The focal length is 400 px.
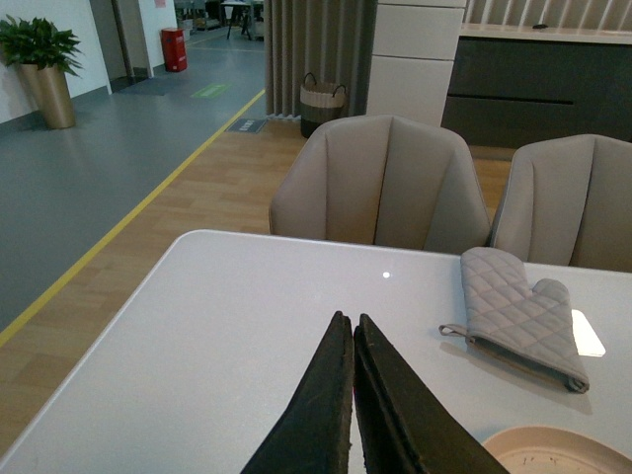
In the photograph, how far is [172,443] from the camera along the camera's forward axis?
0.41m

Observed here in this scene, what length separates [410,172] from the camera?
82.8 centimetres

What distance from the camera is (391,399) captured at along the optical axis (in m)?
0.07

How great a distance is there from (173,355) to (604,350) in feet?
1.90

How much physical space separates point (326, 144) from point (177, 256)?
0.38m

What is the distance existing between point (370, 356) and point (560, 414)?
0.48 m

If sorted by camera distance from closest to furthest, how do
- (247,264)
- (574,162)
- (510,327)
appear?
(510,327)
(247,264)
(574,162)

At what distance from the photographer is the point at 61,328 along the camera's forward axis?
1.47 metres

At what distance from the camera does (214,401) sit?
45.6cm

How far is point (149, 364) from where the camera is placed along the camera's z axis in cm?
50.0

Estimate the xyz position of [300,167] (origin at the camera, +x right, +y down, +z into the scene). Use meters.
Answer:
(-0.031, -0.156, 0.818)

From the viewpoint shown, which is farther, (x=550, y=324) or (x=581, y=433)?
(x=550, y=324)

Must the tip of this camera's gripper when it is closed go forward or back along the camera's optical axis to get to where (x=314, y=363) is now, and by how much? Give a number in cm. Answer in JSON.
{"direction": "back", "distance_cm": 2.2}

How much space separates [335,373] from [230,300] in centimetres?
55.5

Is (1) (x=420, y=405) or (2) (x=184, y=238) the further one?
(2) (x=184, y=238)

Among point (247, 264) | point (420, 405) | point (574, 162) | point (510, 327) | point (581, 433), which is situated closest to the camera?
point (420, 405)

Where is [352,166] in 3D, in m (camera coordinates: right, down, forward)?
(0.077, -0.161, 0.836)

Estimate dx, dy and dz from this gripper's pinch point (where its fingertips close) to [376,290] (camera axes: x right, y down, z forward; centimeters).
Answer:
(8.9, 5.6, 53.2)

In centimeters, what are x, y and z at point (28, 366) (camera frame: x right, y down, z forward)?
(-97.6, 42.2, 132.5)

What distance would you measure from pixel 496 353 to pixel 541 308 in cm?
11.4

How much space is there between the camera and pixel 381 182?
2.809 ft

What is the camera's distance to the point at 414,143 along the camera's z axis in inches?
32.02

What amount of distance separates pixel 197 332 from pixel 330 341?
0.51 meters

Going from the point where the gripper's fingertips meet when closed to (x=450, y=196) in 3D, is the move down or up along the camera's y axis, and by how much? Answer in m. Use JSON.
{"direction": "up", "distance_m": 0.118}

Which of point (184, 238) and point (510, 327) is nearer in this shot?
point (510, 327)

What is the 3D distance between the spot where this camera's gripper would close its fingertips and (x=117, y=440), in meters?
0.42

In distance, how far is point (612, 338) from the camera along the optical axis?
1.804ft
